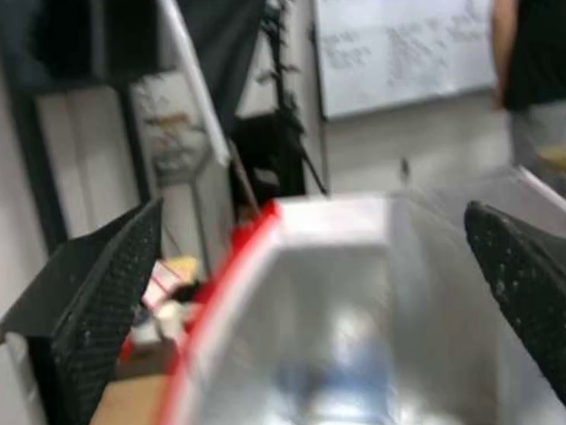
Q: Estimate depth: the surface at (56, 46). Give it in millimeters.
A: 677 mm.
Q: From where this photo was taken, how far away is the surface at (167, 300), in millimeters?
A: 1136 mm.
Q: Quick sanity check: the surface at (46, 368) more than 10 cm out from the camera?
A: No.
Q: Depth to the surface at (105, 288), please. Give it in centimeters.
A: 8.4 cm.
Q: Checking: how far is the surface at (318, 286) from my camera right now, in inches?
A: 12.2 in.
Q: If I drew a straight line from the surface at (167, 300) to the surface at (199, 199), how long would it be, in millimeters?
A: 627 mm.
